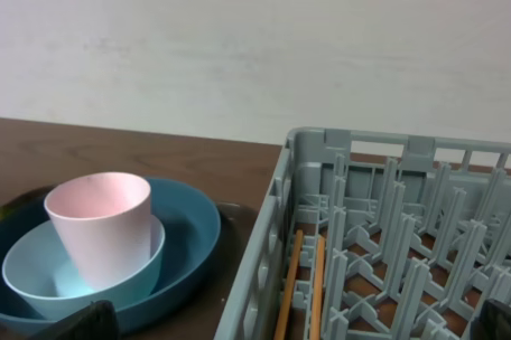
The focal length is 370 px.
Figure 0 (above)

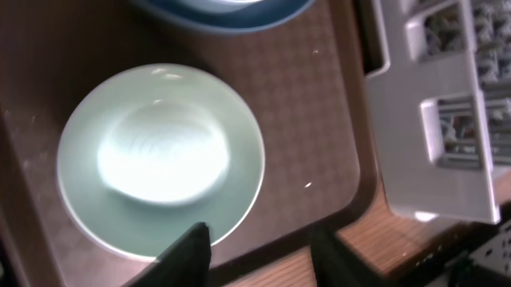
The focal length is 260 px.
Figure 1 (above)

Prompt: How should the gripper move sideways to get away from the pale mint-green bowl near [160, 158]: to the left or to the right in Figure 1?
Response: Right.

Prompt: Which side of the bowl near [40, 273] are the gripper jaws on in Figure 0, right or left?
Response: Right.

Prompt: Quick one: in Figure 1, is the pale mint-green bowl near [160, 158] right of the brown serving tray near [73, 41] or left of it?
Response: Right.

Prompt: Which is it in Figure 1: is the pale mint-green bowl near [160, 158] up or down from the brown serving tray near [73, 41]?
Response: Down.

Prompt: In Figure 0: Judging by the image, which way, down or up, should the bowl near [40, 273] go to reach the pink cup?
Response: Up.

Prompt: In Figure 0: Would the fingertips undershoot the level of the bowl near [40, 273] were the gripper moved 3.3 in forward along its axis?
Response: Yes.

